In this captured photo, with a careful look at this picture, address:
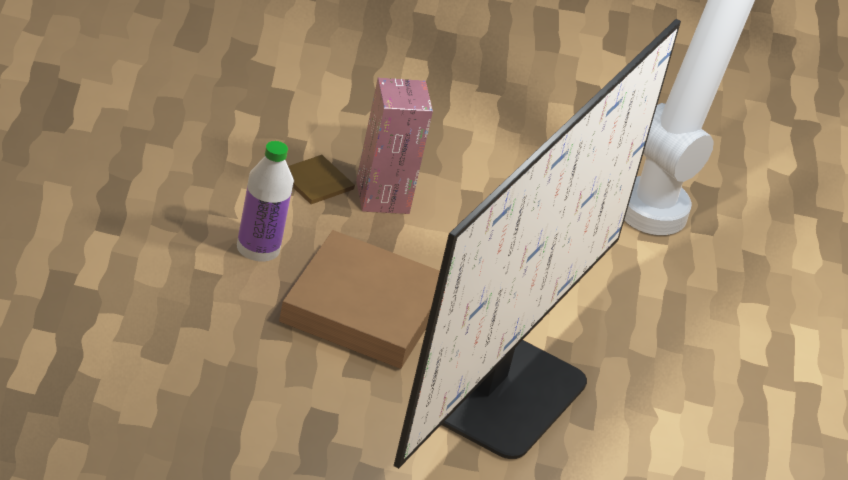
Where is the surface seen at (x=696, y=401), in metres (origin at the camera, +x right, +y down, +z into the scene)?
(0.371, 0.220, 3.924)

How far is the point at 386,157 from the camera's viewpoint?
405.9 centimetres

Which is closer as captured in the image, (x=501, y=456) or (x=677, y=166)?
(x=501, y=456)

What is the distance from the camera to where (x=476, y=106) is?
14.332 feet

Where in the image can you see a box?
[394, 145]

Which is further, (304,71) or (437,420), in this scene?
(304,71)

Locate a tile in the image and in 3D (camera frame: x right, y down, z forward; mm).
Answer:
[318, 179], at (-151, -87, 4143)

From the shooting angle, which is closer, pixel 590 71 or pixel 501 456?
pixel 501 456

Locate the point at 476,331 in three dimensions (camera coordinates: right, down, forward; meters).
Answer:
(0.066, 0.115, 3.614)

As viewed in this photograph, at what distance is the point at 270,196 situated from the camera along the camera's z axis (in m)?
3.918

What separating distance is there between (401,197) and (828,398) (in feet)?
2.183

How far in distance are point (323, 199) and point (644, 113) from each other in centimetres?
52.7

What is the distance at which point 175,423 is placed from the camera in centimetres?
370.4

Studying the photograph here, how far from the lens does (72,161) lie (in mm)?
4087

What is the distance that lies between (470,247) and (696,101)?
2.495ft

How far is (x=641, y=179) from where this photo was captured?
4.192 meters

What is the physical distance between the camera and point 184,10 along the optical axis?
14.523ft

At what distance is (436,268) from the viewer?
4.047 meters

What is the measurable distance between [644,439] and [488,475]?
240mm
